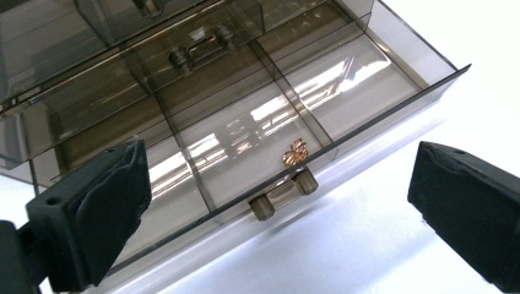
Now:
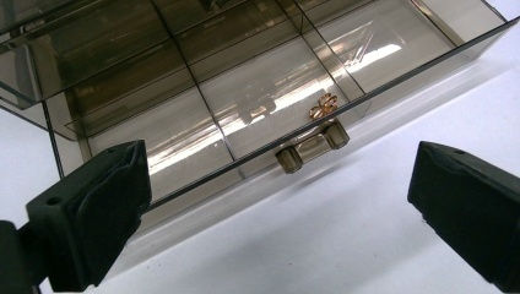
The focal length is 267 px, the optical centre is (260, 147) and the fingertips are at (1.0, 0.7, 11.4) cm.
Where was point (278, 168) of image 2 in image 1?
[252, 214]
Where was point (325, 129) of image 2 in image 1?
[295, 176]
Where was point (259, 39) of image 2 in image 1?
[235, 88]
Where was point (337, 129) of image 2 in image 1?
[306, 176]
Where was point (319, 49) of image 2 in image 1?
[290, 93]
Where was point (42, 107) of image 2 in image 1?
[28, 165]
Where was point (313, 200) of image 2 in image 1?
[288, 242]
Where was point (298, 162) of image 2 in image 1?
[270, 210]
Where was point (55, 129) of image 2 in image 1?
[40, 182]
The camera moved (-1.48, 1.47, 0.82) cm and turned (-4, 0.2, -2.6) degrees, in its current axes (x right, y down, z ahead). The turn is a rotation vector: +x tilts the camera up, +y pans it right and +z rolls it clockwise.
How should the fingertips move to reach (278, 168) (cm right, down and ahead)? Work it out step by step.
Match in image 1: (252, 214)
Lens distortion: small
Corrected for the turn = (252, 214) rotated by (4, -0.2, 2.6) degrees = (249, 194)
Parallax in x = 249 - 278 = -29 px
Pixels from centre = 249 - 260 = -11 px
Depth = (focal length · move right - pixels from centre · move ahead) / parallax = (267 · (-1.48) - (-11) · 0.82) / (-29) = (-395.16 - (-9.02)) / (-29) = -386.14 / (-29) = 13.3 cm
Right of the camera = (x - centre x) · depth / focal length = (278 - 260) · 13.3 / 267 = 0.9 cm
Down from the camera = (y - centre y) · depth / focal length = (168 - 147) · 13.3 / 267 = 1.0 cm
From the fingertips = (right, down, depth) - fingertips = (0.9, 1.0, 13.3) - (1.0, 0.7, 11.4) = (-0.1, 0.3, 1.9) cm
Is that point where the fingertips would close? no
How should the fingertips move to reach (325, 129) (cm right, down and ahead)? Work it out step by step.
Match in image 1: (295, 176)
Lens distortion: small
Corrected for the turn = (295, 176) rotated by (4, -0.2, 2.6) degrees = (293, 159)
Parallax in x = 293 - 325 = -32 px
Pixels from centre = 293 - 260 = 33 px
Depth = (focal length · move right - pixels from centre · move ahead) / parallax = (267 · (-1.48) - 33 · 0.82) / (-32) = (-395.16 - 27.06) / (-32) = -422.22 / (-32) = 13.2 cm
Right of the camera = (x - centre x) · depth / focal length = (325 - 260) · 13.2 / 267 = 3.2 cm
Down from the camera = (y - centre y) · depth / focal length = (129 - 147) · 13.2 / 267 = -0.9 cm
From the fingertips = (right, down, depth) - fingertips = (3.2, -0.9, 13.2) - (1.0, 0.7, 11.4) = (2.2, -1.6, 1.8) cm
Is that point where the fingertips would close? no
